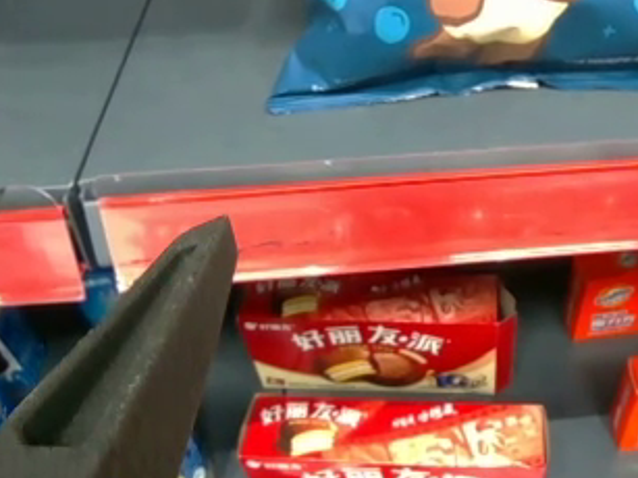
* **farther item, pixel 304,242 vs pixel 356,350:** pixel 356,350
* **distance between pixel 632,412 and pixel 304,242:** 15.2 inches
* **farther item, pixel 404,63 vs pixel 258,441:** pixel 258,441
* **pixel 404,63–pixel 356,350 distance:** 14.5 inches
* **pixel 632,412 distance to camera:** 20.5 inches
